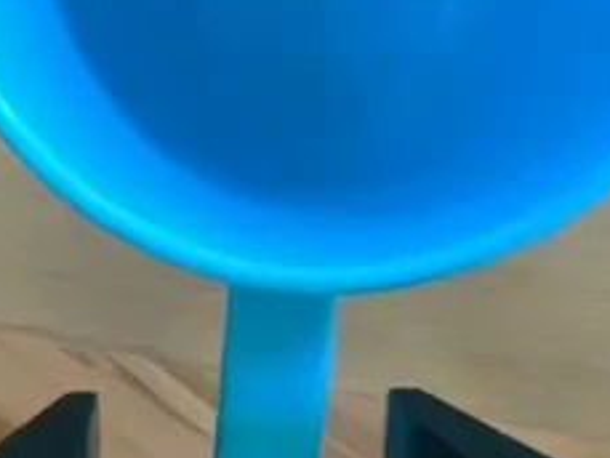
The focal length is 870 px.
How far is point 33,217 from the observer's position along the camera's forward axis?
179 mm

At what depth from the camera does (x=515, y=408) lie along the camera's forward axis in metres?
0.189

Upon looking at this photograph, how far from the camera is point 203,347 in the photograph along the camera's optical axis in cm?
18.5

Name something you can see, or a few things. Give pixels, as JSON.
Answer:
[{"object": "blue mug", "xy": [352, 25]}]

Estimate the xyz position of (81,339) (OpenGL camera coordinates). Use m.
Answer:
(-0.049, -0.024, -0.185)

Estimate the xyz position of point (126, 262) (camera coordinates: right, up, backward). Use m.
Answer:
(-0.038, -0.007, -0.182)

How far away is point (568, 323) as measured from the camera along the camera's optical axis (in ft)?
0.614

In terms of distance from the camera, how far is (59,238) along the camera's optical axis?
0.180m

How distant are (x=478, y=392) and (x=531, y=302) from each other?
0.072ft

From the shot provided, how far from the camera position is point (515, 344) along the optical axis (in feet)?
0.615

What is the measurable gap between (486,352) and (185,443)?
0.187 meters

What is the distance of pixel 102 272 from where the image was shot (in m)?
0.182

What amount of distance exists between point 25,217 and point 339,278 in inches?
4.43

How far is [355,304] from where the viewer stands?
0.608ft

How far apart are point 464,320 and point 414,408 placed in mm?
87
